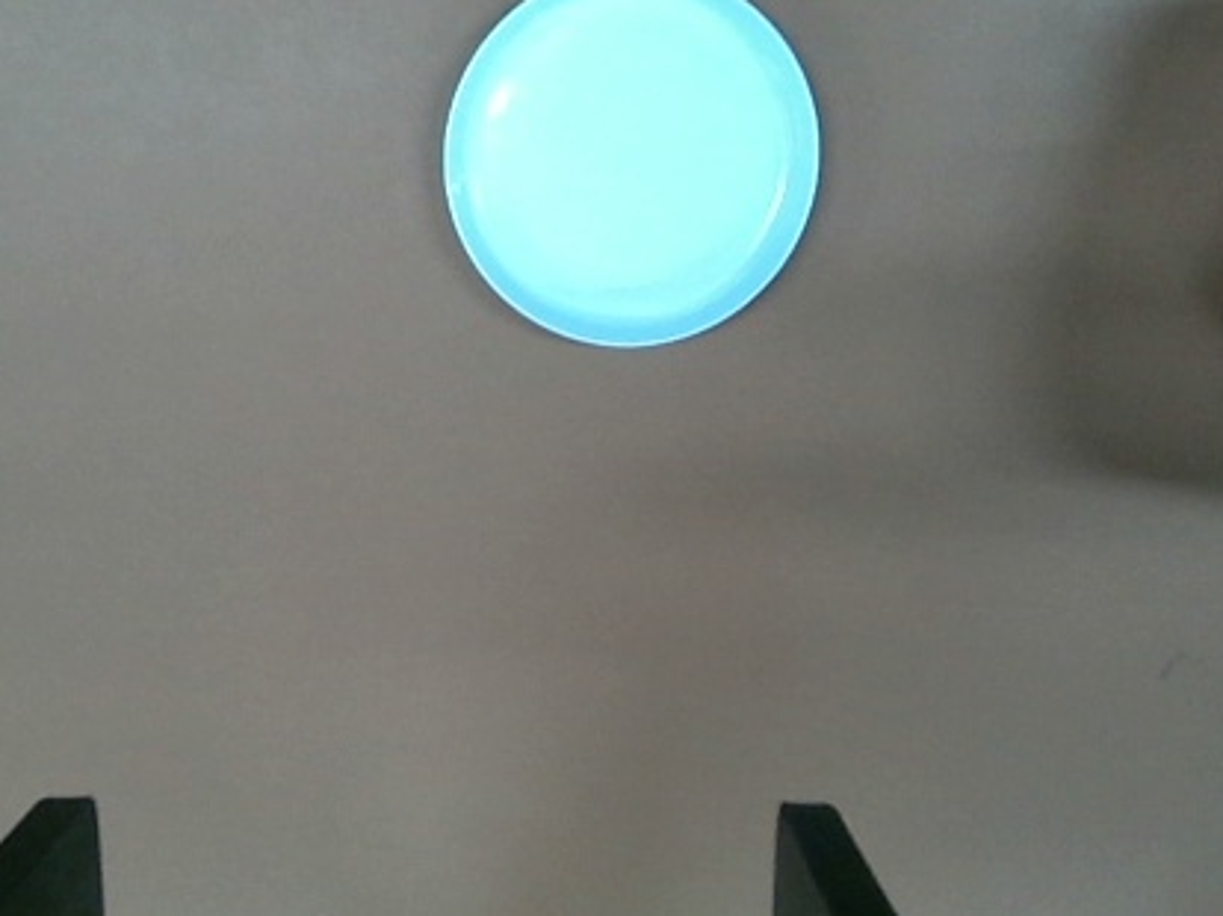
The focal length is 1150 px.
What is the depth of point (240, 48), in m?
0.586
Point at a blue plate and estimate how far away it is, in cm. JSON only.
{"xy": [633, 128], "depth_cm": 57.6}
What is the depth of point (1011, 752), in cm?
65.3
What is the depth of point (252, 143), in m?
0.597
